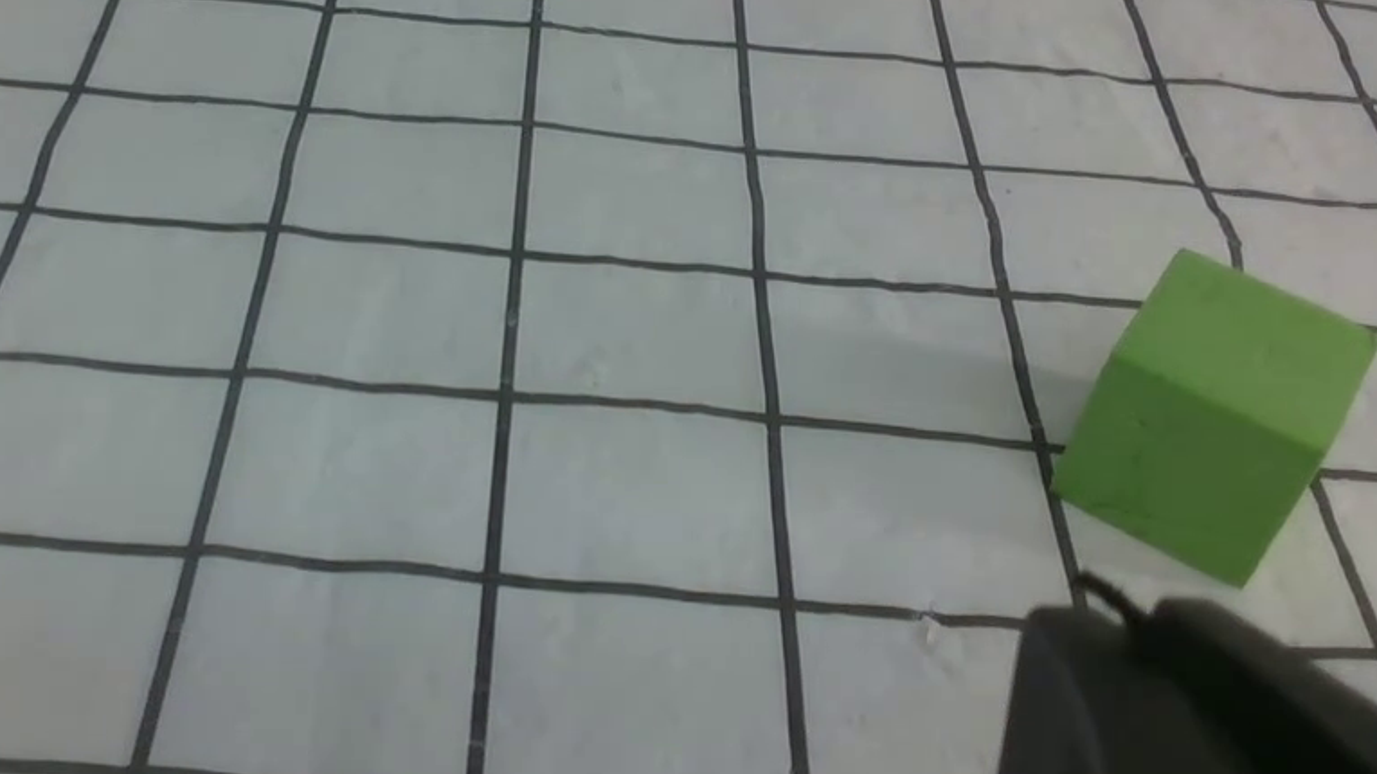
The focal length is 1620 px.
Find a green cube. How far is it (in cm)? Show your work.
Position in the image: (1208, 416)
Edge pixels: (1148, 543), (1277, 286)
Span in pixels = sqrt((1277 - 1148)**2 + (543 - 286)**2) = 288 px
Actual span ~ 4.9 cm
Depth = focal length * actual span / span in pixels = 1620 * 4.9 / 288 = 27.6 cm
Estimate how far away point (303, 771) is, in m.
0.235
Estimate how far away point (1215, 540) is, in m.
0.273
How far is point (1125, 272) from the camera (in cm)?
33.5
